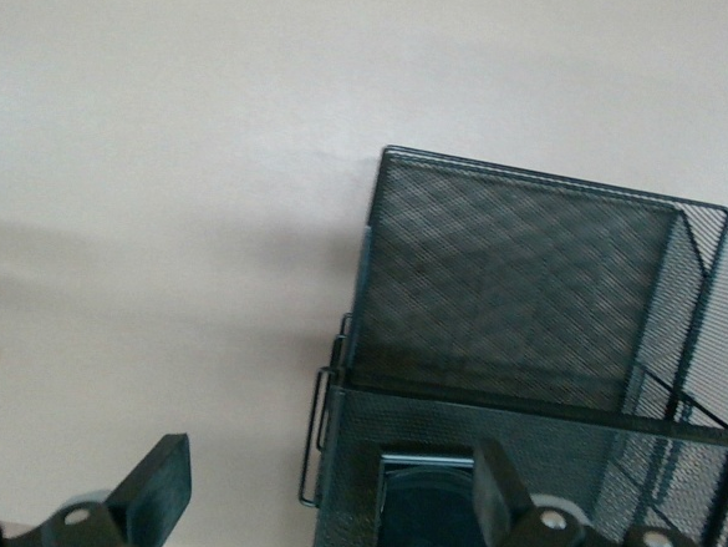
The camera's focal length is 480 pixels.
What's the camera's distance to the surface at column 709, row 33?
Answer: 36.8 cm
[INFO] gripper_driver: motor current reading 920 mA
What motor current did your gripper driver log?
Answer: 920 mA
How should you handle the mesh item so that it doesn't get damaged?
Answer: Grip it gently, without bending the mesh
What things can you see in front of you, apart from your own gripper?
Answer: A black mesh organizer and a pale surface
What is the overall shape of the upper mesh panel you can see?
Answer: Roughly rectangular
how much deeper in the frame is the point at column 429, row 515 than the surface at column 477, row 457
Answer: 14.1 cm
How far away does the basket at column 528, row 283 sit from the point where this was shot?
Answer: 39.8 cm
